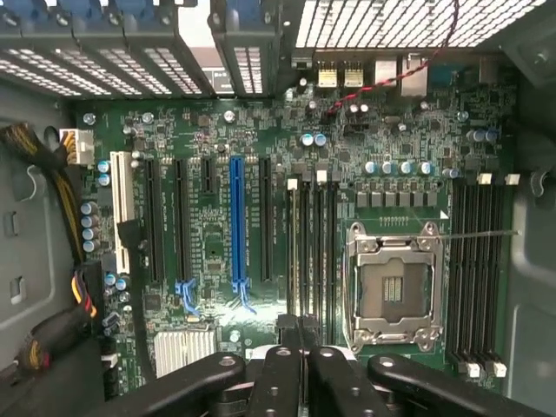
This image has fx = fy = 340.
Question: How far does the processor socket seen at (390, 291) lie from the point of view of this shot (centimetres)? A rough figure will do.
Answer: Looks like 26 centimetres.

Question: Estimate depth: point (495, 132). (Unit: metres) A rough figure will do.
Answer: That's 0.24 metres.

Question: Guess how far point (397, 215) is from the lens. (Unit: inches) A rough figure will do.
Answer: Estimated at 10 inches.

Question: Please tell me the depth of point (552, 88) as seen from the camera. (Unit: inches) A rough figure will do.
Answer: Looks like 8 inches.

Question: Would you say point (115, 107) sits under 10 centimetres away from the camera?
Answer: no

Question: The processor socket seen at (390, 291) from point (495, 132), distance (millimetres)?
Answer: Straight line: 139 millimetres.

